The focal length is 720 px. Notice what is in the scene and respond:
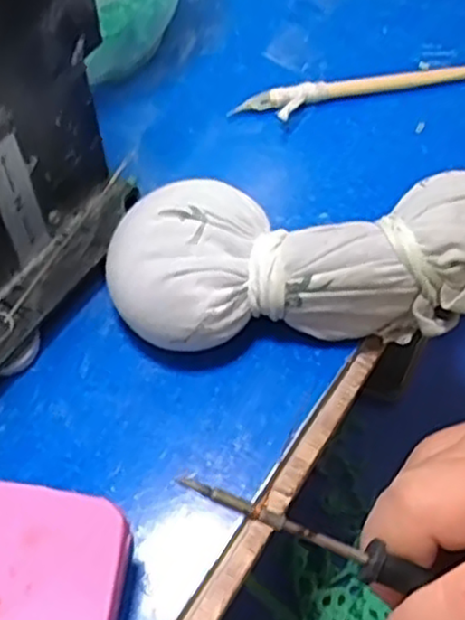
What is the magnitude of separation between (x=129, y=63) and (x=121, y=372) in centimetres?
14.7

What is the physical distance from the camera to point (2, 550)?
7.46 inches

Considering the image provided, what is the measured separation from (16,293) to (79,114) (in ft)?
0.211

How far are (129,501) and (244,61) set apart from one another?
210 mm

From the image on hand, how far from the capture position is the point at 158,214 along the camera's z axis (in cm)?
24.5

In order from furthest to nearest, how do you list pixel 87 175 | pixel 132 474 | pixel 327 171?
pixel 327 171, pixel 87 175, pixel 132 474

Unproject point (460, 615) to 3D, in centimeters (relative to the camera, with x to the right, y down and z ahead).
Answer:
(5.2, 7.0, 15.9)

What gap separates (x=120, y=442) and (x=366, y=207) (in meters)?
0.136

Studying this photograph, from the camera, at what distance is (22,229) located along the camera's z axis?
0.819ft

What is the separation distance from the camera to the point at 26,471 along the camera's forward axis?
23.4 cm

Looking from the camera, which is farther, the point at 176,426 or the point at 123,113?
the point at 123,113

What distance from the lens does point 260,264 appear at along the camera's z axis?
9.46 inches

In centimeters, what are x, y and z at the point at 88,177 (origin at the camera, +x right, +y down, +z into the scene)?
(-5.3, -4.8, 27.3)

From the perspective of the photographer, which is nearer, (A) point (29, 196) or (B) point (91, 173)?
(A) point (29, 196)

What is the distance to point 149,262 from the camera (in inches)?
9.29

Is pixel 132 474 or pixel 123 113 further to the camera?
pixel 123 113

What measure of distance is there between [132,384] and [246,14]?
200 millimetres

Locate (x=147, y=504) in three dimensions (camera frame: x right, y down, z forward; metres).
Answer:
(-0.027, 0.064, 0.230)

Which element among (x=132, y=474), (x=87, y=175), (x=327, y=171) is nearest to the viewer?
(x=132, y=474)

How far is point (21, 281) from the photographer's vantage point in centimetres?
26.0

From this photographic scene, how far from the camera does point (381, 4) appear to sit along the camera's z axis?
14.32 inches

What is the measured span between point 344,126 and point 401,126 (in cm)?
2.4

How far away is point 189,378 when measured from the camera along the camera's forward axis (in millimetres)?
254
